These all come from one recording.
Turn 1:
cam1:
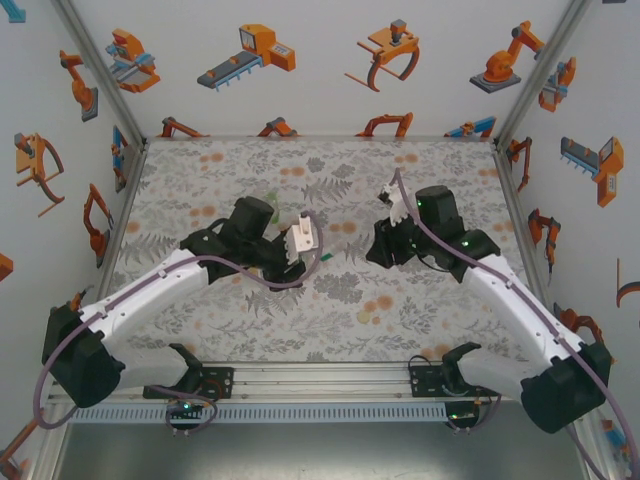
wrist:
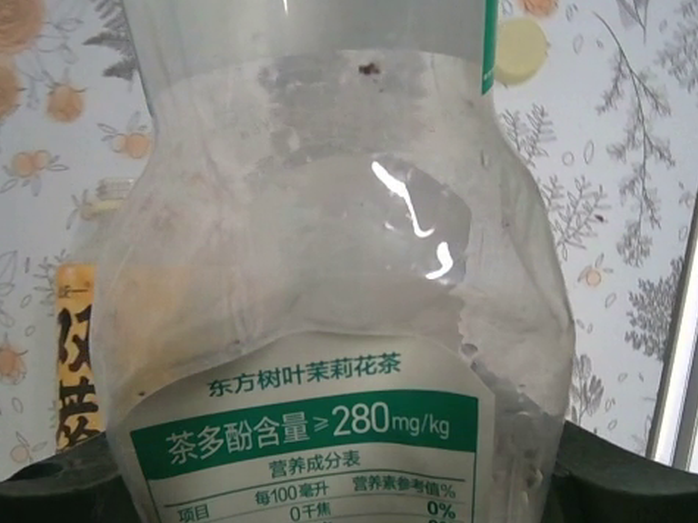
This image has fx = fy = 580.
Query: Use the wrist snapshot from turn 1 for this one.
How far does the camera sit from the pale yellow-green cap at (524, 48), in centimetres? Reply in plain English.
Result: 30.0 cm.
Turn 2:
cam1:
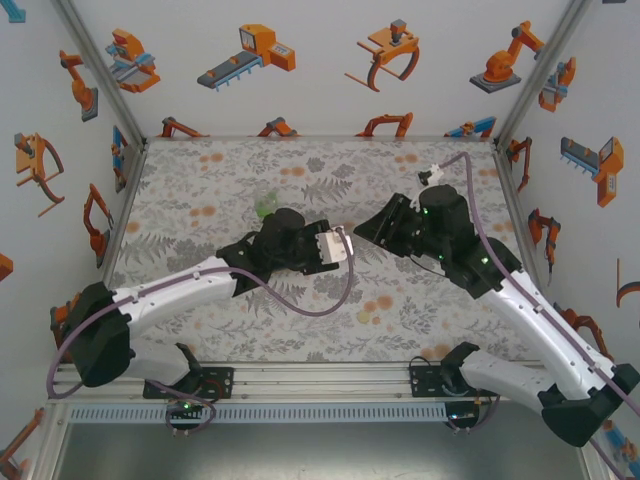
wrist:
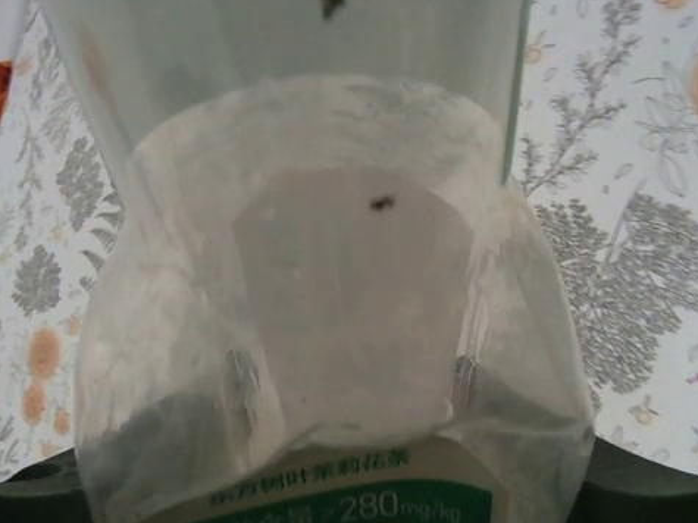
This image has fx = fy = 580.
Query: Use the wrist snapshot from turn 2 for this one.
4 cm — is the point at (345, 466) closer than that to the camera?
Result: No
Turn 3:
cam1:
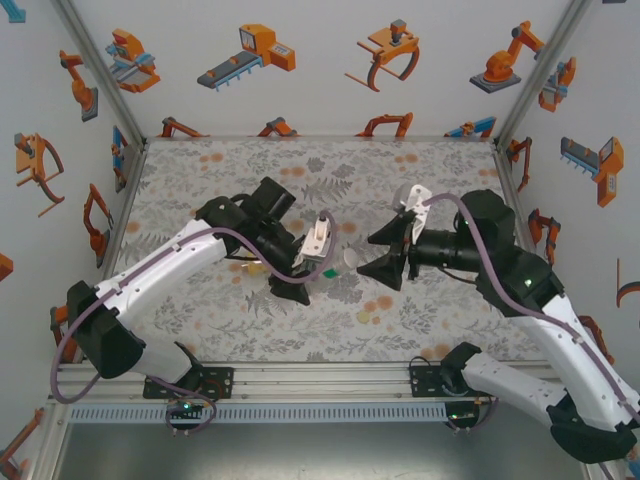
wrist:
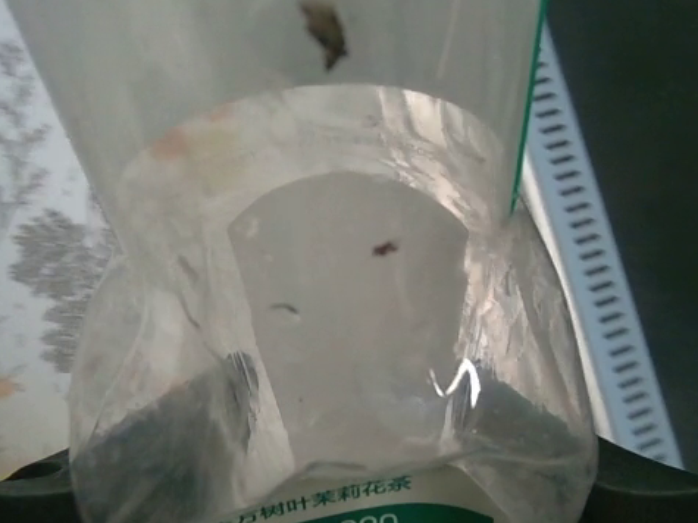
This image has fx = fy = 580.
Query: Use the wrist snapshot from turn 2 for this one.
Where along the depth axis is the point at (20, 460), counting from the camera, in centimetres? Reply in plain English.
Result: It's 45.0 cm away.
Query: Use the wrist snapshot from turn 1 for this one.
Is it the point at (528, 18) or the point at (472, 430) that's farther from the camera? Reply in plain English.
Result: That's the point at (528, 18).
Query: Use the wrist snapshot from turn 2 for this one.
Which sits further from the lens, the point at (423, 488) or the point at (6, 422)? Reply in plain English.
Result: I think the point at (6, 422).
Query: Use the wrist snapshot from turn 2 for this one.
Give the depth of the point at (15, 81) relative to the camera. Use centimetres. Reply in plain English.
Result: Estimated at 52.0 cm.
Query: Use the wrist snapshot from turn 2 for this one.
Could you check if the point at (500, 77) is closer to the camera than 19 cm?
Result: No
